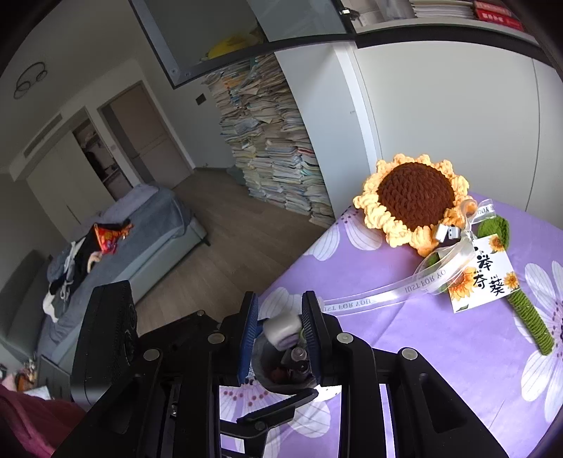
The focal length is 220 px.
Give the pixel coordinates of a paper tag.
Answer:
[481,278]

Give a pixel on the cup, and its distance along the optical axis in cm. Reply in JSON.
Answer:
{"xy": [274, 366], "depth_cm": 16.4}

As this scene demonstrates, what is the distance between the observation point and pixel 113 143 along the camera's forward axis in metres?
2.517

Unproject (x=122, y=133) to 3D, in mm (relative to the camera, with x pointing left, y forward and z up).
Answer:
(2573, 2539, 1757)

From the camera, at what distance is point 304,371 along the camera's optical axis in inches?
5.57

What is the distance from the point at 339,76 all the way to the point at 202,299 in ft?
3.919

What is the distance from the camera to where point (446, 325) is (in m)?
0.187

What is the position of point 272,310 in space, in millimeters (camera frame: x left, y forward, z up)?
(10, 306, -101)

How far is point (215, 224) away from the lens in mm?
1700

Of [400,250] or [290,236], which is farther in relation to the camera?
[290,236]

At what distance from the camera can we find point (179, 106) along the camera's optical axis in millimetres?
2266

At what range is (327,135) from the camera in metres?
0.665

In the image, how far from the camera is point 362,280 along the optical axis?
0.938 feet

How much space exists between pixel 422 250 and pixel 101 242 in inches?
63.40

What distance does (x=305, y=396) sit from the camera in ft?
0.400

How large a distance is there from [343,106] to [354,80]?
9.1 centimetres

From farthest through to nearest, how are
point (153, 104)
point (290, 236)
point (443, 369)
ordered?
point (153, 104)
point (290, 236)
point (443, 369)

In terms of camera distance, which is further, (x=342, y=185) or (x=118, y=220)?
(x=118, y=220)

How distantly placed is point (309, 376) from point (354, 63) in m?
0.705
